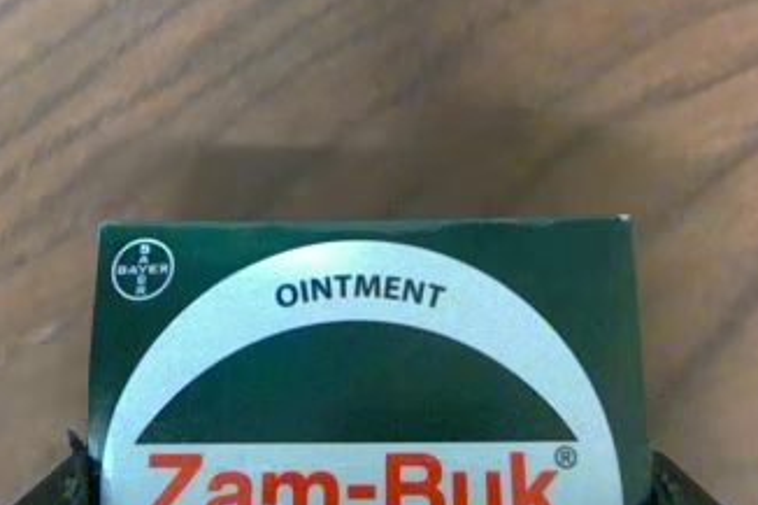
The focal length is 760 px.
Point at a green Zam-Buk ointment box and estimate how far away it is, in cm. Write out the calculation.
Location: (373, 441)
Opposite edges: (91, 445), (646, 437)
Size in the image = sqrt((646 - 91)**2 + (445 - 437)**2) = 555 px
Physical size ~ 5.9 cm
Distance from the camera = focal length * physical size / size in the image = 760 * 5.9 / 555 = 8.1 cm
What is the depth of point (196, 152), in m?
0.118
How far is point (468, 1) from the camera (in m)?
0.122
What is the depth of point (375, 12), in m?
0.122
